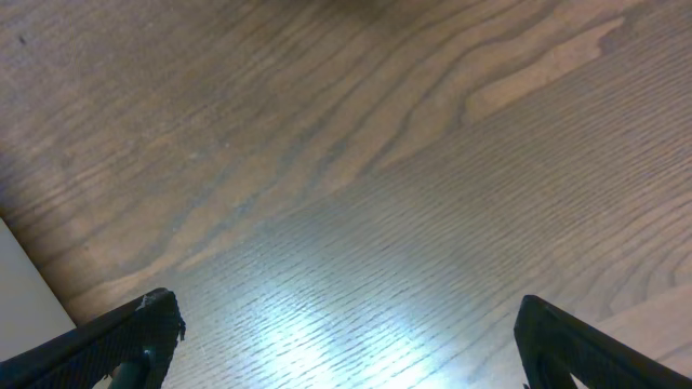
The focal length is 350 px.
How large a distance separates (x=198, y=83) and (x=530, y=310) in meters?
0.22

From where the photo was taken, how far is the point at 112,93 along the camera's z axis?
0.23 m

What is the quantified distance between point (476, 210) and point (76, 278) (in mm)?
286

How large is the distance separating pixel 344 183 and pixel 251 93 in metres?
0.09

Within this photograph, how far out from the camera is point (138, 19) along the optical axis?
8.65 inches

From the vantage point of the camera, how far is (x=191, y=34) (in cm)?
22.2

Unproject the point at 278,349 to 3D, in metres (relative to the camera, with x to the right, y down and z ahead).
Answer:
(-0.048, 0.116, 0.258)

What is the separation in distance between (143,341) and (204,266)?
176 millimetres

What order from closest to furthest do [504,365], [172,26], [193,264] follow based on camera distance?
[172,26]
[193,264]
[504,365]

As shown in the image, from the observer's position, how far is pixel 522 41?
0.23 meters

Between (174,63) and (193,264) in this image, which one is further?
(193,264)

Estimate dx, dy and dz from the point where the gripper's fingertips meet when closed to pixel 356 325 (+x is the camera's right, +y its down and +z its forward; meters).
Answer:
(0.010, 0.063, 0.163)

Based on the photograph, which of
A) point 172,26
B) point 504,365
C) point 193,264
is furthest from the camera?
point 504,365

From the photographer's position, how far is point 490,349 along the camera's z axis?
0.26 m

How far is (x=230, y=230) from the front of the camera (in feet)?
0.80

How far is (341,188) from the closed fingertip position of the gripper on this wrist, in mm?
151

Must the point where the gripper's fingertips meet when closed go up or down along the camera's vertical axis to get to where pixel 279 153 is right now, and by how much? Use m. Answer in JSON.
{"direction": "up", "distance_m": 0.061}

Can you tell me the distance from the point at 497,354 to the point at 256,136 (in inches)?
9.44

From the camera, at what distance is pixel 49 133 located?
0.751 feet

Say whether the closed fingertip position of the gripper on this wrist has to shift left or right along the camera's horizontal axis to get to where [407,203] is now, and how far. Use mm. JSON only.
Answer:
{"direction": "right", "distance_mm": 45}

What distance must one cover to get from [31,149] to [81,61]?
2.70 inches

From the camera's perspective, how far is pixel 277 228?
244 mm

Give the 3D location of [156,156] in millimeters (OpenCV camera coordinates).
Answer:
(-125, -25, 233)

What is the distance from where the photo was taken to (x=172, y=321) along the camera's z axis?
0.09 meters

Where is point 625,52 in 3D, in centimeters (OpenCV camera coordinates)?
(18.9, -9.4, 23.2)

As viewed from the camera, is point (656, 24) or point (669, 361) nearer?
point (656, 24)

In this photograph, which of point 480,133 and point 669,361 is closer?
point 480,133
